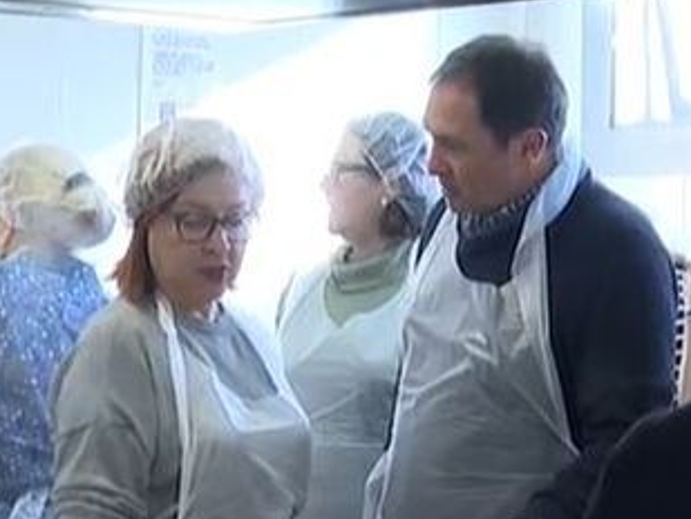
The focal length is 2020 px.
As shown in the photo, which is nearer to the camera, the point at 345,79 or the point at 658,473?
the point at 658,473

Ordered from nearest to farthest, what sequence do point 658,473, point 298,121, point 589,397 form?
point 658,473, point 589,397, point 298,121

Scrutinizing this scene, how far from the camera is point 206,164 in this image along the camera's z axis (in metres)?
2.69

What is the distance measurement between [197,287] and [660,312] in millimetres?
615

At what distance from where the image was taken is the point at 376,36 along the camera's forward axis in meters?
5.68

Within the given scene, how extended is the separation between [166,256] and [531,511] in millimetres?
602

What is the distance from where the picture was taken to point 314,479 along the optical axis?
3.29 meters

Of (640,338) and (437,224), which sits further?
(437,224)

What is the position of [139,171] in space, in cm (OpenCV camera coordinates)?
(-28, -12, 276)

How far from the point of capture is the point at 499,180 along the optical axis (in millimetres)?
2722

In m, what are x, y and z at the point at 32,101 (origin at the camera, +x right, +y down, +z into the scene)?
(-0.77, -0.39, 5.00)

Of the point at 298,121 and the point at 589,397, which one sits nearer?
the point at 589,397

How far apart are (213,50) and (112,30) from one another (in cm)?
30

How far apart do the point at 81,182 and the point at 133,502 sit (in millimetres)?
1323

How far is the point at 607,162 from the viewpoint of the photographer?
5.70 metres

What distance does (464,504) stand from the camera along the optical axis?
109 inches

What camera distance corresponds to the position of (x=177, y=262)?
106 inches

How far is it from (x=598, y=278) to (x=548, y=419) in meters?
0.21

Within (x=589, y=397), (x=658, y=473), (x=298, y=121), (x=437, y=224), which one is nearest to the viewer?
(x=658, y=473)

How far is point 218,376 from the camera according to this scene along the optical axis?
269cm

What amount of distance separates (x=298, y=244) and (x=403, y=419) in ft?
8.94

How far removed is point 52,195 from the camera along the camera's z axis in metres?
3.76

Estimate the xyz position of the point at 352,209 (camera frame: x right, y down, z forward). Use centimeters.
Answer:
(1, -9, 353)
